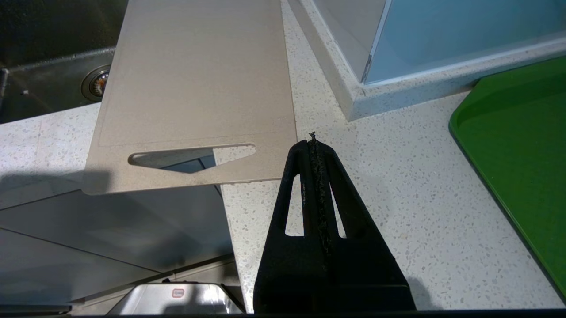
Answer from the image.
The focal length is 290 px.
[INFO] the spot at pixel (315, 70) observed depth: 40 cm.
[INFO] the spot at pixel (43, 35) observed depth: 66 cm.
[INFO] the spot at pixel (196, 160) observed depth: 35 cm.
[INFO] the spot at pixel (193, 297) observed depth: 81 cm.
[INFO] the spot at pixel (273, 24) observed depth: 44 cm.
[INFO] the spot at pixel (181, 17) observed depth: 45 cm.
